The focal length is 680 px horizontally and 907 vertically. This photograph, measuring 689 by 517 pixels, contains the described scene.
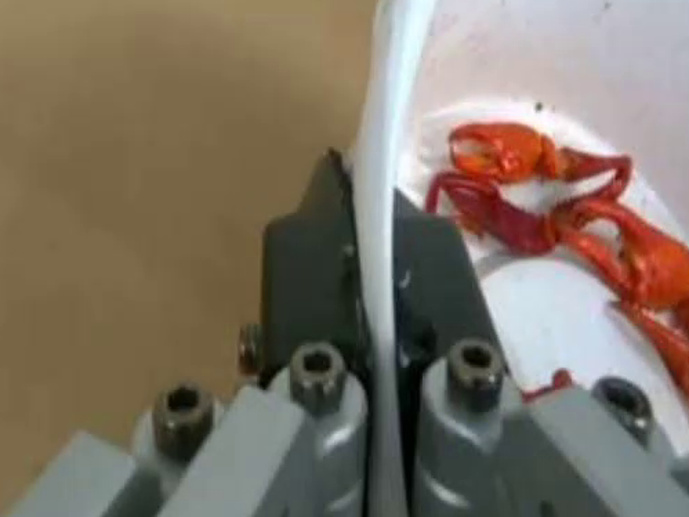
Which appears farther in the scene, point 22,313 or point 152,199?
point 152,199

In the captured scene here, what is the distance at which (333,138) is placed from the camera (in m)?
0.308

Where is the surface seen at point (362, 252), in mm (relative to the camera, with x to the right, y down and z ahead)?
(3, -1, 121)

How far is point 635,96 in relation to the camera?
0.230 m

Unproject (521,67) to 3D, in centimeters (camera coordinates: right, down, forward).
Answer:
(5.7, -4.7, 22.1)

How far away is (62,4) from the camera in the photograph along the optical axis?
0.260m

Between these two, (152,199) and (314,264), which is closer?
(314,264)

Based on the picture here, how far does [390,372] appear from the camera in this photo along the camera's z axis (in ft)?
0.361

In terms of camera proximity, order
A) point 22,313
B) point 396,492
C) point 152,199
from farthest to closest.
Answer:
point 152,199, point 22,313, point 396,492

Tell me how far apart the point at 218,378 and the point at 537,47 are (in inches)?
5.30

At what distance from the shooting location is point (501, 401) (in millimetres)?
99

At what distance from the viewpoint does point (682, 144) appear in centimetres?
23.5

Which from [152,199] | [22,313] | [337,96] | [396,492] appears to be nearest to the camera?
[396,492]

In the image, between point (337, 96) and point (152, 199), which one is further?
point (337, 96)

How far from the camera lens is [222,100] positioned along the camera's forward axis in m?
0.284

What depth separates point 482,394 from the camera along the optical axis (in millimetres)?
97

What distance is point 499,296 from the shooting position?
0.705 feet

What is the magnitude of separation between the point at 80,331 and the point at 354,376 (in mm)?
142

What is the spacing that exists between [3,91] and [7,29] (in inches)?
0.91

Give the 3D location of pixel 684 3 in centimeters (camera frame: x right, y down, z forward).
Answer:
(10.4, -5.9, 21.1)

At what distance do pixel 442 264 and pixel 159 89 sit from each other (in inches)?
7.19

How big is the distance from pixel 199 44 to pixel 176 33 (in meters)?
0.011

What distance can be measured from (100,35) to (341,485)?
215 millimetres
